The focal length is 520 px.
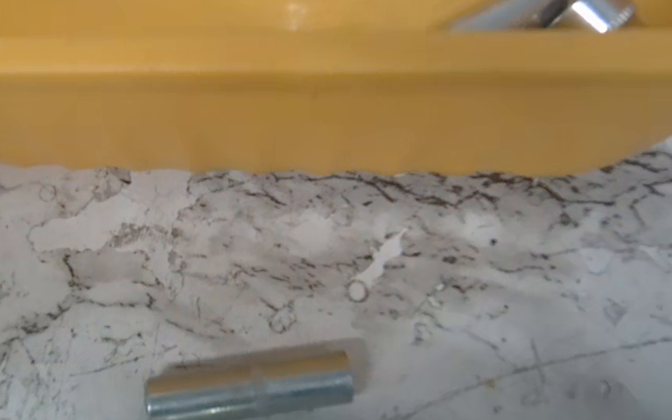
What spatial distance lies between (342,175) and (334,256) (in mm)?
20

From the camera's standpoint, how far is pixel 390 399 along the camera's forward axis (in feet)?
0.42

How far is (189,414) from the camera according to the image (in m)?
0.11

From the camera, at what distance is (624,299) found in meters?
0.14

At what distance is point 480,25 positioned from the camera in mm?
149

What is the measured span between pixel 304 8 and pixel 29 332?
113mm

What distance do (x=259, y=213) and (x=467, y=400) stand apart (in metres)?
0.07

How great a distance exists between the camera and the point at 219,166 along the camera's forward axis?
12.8cm

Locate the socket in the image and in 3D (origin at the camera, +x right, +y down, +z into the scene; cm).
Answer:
(251, 383), at (-2.0, 3.7, 11.6)

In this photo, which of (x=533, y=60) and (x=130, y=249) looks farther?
(x=130, y=249)

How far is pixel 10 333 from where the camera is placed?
118 millimetres

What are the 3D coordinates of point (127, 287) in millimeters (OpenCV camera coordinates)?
(-54, 18, 126)

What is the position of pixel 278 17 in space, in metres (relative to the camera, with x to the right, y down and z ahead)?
(-0.018, -0.050, 0.157)

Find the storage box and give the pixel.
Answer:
[207, 101]

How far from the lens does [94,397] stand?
4.57 inches

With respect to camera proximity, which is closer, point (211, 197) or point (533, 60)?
point (533, 60)

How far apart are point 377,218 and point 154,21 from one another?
0.272 ft

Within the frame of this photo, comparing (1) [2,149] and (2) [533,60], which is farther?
(1) [2,149]

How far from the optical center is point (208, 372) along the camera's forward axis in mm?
118
